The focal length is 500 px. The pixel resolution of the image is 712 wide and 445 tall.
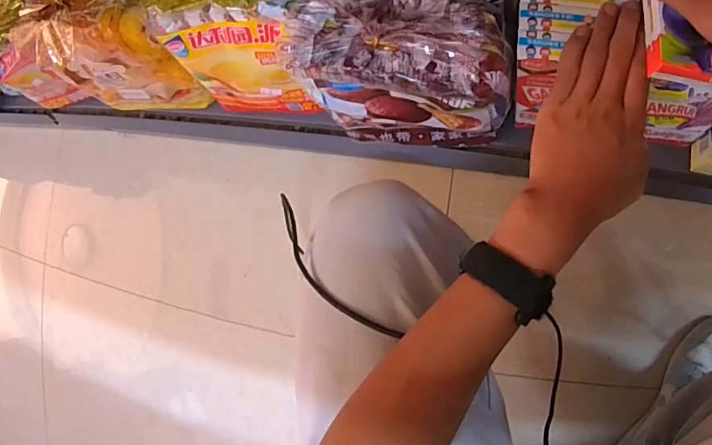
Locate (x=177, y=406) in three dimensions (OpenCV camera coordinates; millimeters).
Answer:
(-319, 314, 787)

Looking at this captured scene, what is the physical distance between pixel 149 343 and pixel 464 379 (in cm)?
68.5

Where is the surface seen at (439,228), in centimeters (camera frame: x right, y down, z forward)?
(7.5, 0.6, 44.6)

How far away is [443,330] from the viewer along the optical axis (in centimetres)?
28.7

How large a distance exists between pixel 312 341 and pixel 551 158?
0.791 feet

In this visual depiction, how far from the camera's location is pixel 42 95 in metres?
0.622

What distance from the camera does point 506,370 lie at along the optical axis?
62.2 cm

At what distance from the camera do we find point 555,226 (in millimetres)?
293

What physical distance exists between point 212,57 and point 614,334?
60.1cm

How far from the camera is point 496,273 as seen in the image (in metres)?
0.295

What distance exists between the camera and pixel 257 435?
2.435 ft

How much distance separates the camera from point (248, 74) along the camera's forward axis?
0.459 meters

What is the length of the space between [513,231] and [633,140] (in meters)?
0.104

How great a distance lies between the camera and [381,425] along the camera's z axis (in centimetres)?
27.5

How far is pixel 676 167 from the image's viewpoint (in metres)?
0.426

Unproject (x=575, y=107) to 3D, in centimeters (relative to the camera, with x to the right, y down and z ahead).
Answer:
(14.5, -7.7, 30.4)
